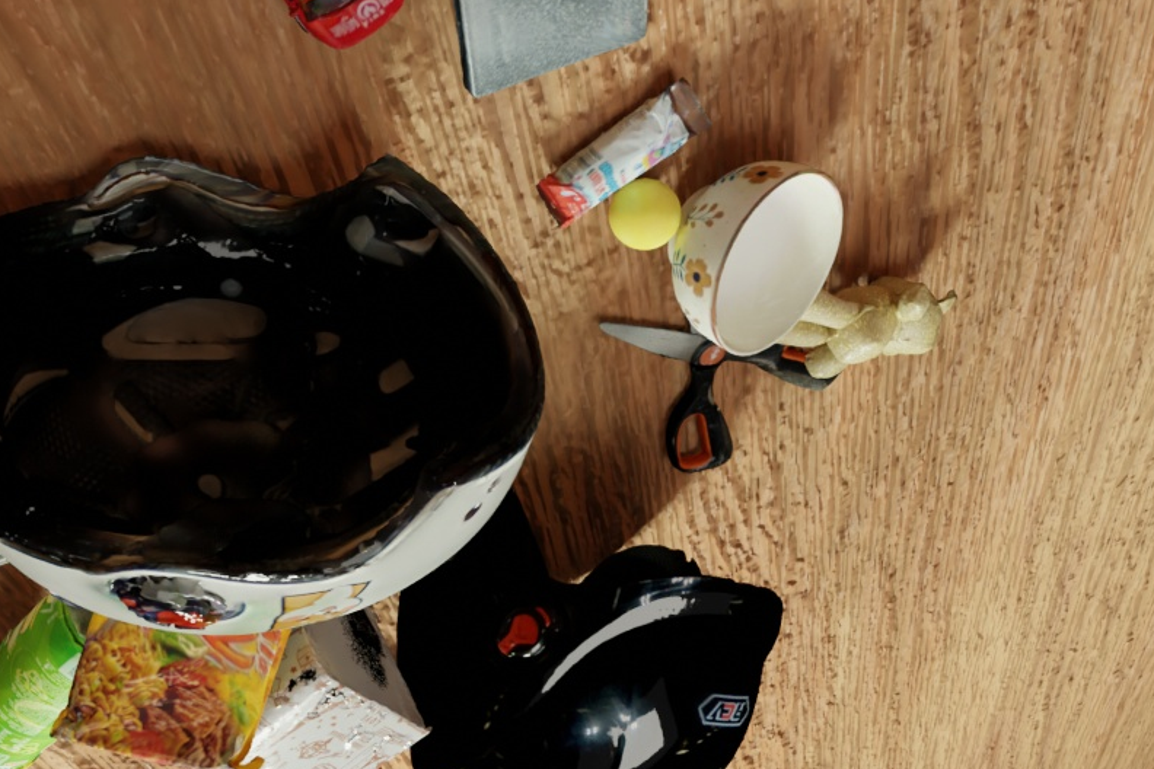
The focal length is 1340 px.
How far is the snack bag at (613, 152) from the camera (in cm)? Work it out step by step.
Edge pixels: (546, 204), (699, 100)
Physical span ≈ 10.1 cm
Span in the image = √((699 − 546)² + (204 − 100)²) = 185 px
Depth = focal length × physical span / span in the image = 1340 × 10.1 / 185 = 73.2 cm
